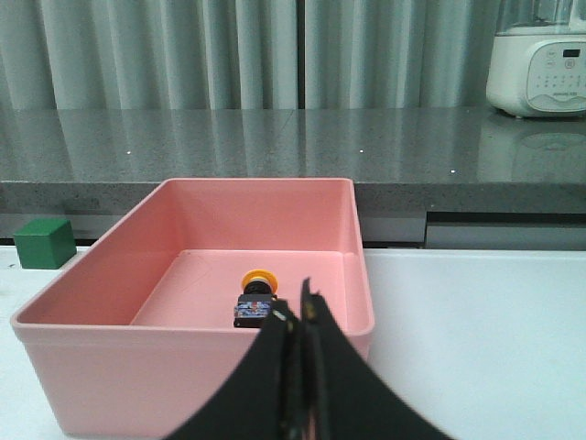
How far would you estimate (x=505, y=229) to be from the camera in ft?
1.932

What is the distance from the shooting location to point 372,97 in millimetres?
1169

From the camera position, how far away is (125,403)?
317mm

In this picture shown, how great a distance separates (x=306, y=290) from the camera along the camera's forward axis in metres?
0.119

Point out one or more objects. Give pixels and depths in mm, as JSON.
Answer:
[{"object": "button", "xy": [254, 296], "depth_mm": 442}, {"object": "white appliance", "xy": [537, 57], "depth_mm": 853}]

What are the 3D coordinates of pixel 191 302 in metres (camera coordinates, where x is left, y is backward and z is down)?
(0.107, -0.490, 0.101)

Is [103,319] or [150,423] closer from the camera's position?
[150,423]

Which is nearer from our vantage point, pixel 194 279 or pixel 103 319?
pixel 103 319

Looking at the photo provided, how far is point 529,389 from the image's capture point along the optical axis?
1.209ft

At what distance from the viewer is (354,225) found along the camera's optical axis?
16.93 inches

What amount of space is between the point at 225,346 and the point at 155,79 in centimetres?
107.6

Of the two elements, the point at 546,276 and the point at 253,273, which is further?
the point at 546,276

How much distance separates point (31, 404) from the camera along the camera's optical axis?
0.366 metres

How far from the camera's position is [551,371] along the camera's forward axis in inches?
15.24

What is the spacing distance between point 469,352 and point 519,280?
0.163m

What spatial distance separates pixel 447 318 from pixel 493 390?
99 millimetres

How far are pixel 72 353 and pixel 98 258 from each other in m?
0.121

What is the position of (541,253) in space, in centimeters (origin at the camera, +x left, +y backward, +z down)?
(-32.3, -58.4, 5.7)
